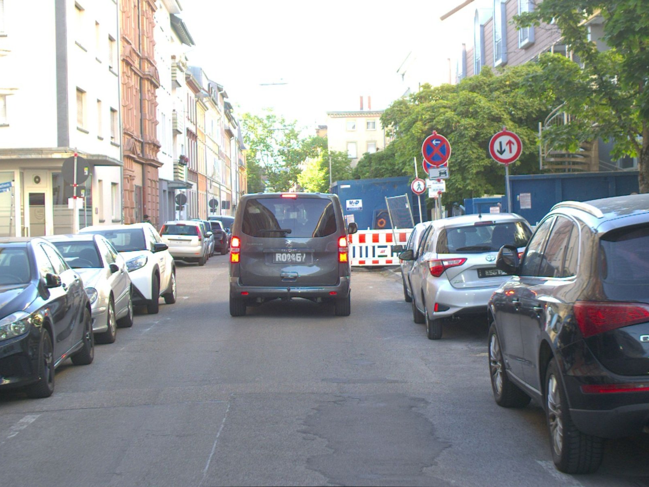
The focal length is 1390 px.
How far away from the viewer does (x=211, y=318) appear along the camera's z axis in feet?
69.4

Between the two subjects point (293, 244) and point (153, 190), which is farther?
point (153, 190)

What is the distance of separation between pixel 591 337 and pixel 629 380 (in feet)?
1.08

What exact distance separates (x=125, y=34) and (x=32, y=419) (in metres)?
42.7

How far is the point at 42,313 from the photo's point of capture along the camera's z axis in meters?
12.2

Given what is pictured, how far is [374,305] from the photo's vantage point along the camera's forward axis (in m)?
23.9

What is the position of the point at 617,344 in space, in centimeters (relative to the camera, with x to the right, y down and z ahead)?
(168, 57, 798)

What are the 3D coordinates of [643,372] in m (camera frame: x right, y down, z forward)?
(1.79, 0.72, 7.81)

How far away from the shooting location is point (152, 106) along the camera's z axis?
61287 millimetres

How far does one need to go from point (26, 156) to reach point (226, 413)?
31.4 meters

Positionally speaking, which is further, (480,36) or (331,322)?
(480,36)

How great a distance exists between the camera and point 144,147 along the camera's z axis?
55279mm

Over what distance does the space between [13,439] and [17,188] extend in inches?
1205

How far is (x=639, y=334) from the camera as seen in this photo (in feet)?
25.8

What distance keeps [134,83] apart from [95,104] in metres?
8.80

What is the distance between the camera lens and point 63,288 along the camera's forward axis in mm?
12865

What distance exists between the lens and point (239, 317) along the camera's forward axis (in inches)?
827

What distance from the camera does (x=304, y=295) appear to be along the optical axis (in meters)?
20.3

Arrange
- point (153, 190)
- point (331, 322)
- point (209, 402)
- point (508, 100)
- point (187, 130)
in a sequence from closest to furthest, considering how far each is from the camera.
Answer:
point (209, 402), point (331, 322), point (508, 100), point (153, 190), point (187, 130)

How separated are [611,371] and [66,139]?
1410 inches

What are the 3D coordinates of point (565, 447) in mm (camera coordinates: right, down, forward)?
(1478, 1244, 8543)

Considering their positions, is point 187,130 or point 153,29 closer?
point 153,29

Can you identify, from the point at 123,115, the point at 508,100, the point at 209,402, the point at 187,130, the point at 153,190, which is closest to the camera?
the point at 209,402
